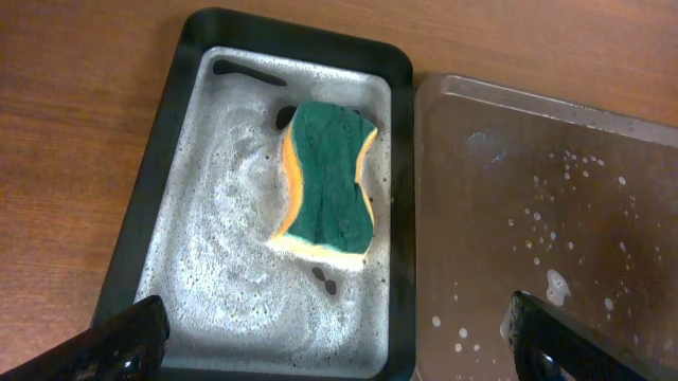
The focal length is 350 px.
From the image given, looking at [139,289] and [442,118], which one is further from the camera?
[442,118]

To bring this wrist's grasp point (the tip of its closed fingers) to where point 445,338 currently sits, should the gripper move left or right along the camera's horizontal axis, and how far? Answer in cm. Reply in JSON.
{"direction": "right", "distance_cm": 8.0}

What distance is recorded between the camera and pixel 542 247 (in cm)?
30.5

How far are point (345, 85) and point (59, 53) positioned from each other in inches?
9.50

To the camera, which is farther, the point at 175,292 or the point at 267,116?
the point at 267,116

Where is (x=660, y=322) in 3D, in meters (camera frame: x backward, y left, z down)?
(-0.301, -0.283, 0.116)

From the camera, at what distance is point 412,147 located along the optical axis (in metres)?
0.280

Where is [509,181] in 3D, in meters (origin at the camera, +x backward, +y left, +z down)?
(-0.323, -0.159, -0.009)

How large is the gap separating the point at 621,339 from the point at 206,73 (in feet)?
1.376

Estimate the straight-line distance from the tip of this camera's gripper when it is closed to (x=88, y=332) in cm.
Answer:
5.7

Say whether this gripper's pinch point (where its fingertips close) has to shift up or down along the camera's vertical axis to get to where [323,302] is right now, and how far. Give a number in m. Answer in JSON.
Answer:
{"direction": "down", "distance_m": 0.045}

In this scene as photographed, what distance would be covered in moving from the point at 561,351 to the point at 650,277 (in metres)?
0.345

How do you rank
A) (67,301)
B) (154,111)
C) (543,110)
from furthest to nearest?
1. (543,110)
2. (154,111)
3. (67,301)

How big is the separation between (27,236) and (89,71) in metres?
0.140

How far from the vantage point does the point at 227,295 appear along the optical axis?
234mm

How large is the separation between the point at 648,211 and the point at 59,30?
576 mm

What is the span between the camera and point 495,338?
0.266 meters

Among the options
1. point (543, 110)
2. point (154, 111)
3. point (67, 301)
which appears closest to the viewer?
point (67, 301)

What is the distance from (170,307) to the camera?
0.224m

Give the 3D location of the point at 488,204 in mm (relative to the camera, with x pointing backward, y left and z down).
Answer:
(-309, -134, 12)

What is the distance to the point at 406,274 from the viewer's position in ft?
0.812

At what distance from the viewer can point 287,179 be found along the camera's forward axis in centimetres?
27.2

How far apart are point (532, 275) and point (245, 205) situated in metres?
0.246

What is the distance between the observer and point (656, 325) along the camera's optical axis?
0.981ft

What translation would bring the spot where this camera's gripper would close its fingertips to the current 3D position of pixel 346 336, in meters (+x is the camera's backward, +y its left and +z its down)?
(-0.145, -0.006, 0.068)

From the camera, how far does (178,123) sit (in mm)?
265
